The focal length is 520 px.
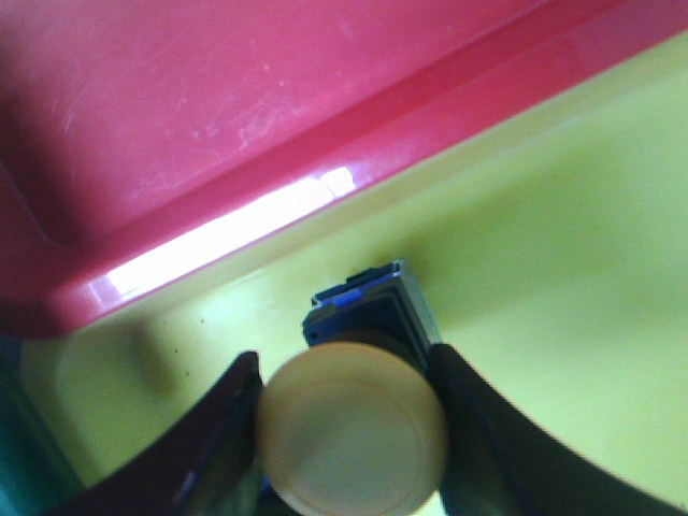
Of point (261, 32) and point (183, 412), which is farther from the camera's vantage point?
point (183, 412)

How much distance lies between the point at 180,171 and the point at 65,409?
86mm

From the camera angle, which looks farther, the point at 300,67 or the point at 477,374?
the point at 300,67

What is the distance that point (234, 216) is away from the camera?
15.9cm

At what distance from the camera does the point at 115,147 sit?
193 millimetres

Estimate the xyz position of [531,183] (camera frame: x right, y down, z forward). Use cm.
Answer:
(6.2, -2.1, 17.8)

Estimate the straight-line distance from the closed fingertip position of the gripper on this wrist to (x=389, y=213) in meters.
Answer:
0.082

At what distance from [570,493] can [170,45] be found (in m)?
0.179

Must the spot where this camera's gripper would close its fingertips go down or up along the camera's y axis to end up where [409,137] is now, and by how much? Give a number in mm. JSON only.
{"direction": "up", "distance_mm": 63}

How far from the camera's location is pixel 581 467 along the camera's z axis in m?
0.070

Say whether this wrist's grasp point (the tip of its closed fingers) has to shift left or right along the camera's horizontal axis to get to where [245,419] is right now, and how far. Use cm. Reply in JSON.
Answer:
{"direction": "left", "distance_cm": 1.8}

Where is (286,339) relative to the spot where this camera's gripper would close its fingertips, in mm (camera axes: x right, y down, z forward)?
(-23, 3, 79)

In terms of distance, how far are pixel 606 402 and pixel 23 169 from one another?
22.7cm

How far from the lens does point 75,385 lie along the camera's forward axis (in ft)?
0.564

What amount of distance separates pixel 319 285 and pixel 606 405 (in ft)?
0.360

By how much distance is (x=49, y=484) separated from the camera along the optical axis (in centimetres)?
15.0

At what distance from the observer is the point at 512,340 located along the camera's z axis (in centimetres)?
18.5

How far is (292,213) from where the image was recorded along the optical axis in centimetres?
15.6

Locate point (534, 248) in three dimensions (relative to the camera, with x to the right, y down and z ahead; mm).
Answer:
(64, 1, 180)

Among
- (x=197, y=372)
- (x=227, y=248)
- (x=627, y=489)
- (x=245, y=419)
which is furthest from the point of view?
(x=197, y=372)

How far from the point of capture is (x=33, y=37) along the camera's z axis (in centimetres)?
18.8

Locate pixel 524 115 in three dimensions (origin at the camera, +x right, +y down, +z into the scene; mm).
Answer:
(58, -43, 172)

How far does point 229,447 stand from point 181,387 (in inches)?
5.20

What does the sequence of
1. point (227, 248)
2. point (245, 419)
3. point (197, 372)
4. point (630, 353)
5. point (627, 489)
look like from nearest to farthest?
point (627, 489) → point (245, 419) → point (227, 248) → point (630, 353) → point (197, 372)

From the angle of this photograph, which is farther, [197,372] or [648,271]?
[197,372]

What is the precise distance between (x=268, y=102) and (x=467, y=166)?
0.235ft

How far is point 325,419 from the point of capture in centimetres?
9.9
